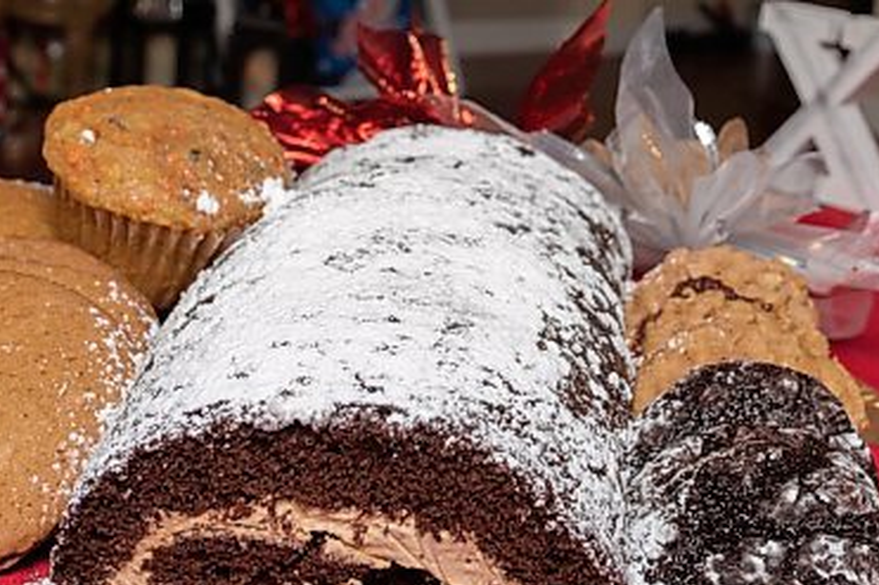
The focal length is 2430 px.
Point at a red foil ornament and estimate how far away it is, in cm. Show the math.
Position in the image: (396, 100)
Opposite edges: (271, 129), (453, 74)
Span in pixels = sqrt((453 - 271)**2 + (129 - 74)**2) = 190 px
True span ~ 6.3 cm
Distance = focal length * true span / span in pixels = 2430 * 6.3 / 190 = 80.6 cm
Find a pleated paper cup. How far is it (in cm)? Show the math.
Position in the image: (140, 247)
Opposite edges: (60, 219), (202, 268)
Span in pixels = sqrt((202 - 60)**2 + (268 - 219)**2) = 150 px
True span ~ 4.3 cm
Distance = focal length * true span / span in pixels = 2430 * 4.3 / 150 = 69.7 cm
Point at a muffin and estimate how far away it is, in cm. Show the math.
Position in the image: (159, 181)
Opposite edges: (50, 169), (278, 193)
Span in pixels = sqrt((278 - 50)**2 + (193 - 169)**2) = 229 px
True span ~ 6.5 cm
Distance = focal length * true span / span in pixels = 2430 * 6.5 / 229 = 69.0 cm
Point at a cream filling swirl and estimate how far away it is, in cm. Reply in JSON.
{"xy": [347, 543], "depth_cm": 53.7}
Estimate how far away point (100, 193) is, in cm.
67.6
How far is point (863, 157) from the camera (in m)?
0.852
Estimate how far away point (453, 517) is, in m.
0.529
